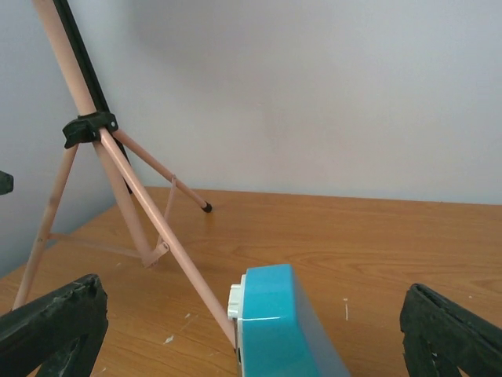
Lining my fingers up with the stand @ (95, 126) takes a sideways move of 7.1 inches left.
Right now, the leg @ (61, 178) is 14.5 inches from the gripper tips.
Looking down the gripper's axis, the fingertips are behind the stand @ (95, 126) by 10.4 inches.
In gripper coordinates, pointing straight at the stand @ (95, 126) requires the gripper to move down.
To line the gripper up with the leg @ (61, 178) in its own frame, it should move 9.4 inches left and 3.6 inches down.
